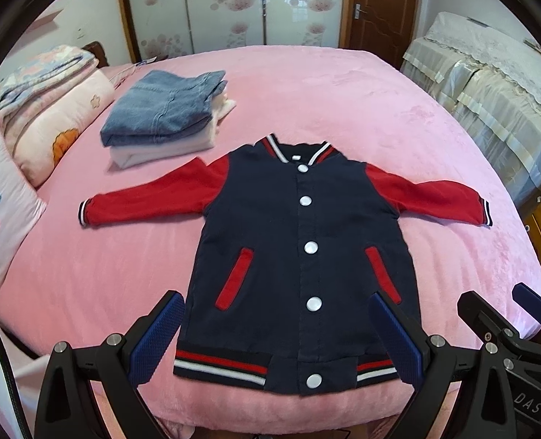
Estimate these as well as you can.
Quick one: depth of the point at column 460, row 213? 31.7 cm
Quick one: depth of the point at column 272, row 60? 88.6 cm
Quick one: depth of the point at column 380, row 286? 24.7 cm
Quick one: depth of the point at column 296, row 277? 26.6 cm
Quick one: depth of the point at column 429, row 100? 63.4 cm
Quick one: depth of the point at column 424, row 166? 39.4 cm
